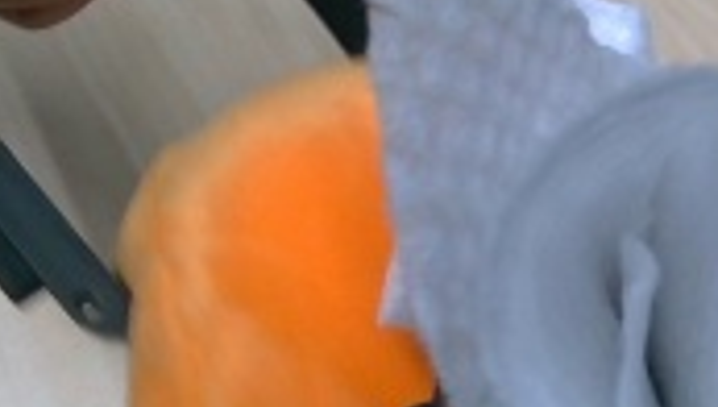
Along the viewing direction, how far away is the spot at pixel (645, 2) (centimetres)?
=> The depth is 32.0 cm.
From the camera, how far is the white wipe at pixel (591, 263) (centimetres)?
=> Roughly 7.3 cm.
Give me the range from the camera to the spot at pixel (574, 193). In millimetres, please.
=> It's 74 mm away.
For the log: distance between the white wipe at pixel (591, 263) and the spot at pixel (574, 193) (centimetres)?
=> approx 0.6 cm
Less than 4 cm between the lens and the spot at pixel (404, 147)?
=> No.
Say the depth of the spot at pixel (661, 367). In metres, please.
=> It's roughly 0.072 m from the lens.
